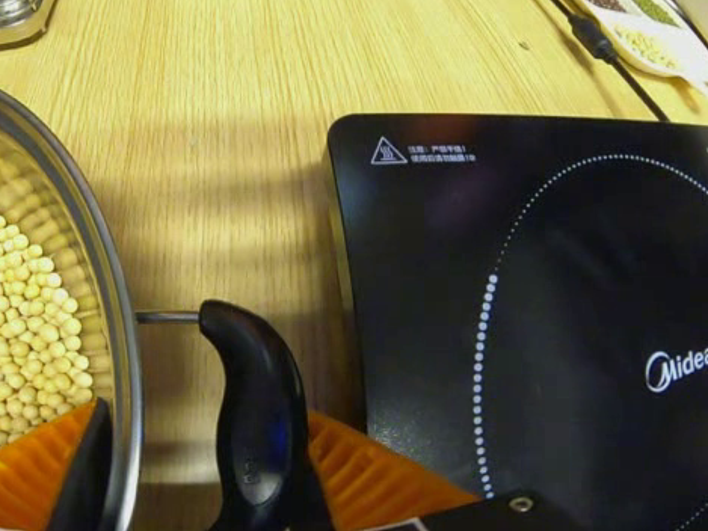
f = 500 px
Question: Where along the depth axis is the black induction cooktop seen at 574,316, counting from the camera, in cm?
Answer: The black induction cooktop seen at 574,316 sits about 16.9 centimeters away.

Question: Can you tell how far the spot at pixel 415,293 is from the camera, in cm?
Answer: Its depth is about 16.0 centimeters.

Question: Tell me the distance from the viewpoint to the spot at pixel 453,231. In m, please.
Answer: Roughly 0.171 meters.

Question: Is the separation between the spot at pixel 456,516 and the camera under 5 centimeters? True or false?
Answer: false

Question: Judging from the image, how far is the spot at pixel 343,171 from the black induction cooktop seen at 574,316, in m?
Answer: Looks like 0.108 meters.

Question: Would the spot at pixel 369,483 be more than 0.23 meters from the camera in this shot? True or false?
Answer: false

